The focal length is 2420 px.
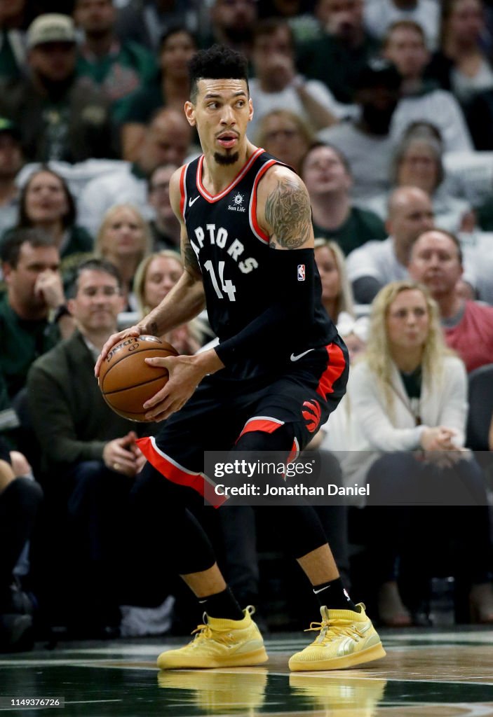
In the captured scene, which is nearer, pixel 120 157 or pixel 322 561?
pixel 322 561

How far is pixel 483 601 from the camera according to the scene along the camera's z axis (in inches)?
544

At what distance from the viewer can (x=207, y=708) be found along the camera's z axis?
22.5 ft

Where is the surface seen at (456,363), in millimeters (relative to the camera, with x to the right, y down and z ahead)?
(1252, 31, 14391)

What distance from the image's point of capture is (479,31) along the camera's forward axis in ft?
81.1

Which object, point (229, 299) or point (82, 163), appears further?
point (82, 163)

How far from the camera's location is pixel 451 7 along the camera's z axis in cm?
2447

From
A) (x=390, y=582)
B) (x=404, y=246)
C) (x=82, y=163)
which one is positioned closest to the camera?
(x=390, y=582)

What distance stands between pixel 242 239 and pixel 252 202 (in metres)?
0.15

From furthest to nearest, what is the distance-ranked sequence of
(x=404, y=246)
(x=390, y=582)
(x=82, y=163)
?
(x=82, y=163) > (x=404, y=246) > (x=390, y=582)

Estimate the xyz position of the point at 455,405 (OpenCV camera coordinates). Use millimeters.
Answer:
(1229, 274, 14227)

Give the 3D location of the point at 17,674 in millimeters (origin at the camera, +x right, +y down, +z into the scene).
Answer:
(-880, 1215, 9281)

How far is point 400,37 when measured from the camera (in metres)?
23.5

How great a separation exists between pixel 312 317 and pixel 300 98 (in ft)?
45.2

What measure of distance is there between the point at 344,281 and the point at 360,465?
138 cm

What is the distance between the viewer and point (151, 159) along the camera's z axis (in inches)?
797

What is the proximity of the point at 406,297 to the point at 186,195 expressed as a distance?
4729mm

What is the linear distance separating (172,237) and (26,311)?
306cm

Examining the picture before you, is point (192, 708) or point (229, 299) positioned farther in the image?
point (229, 299)

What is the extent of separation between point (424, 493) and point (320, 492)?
1611 mm

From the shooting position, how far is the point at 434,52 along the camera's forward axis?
79.9ft

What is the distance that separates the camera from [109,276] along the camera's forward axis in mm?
14227

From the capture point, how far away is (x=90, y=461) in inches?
516
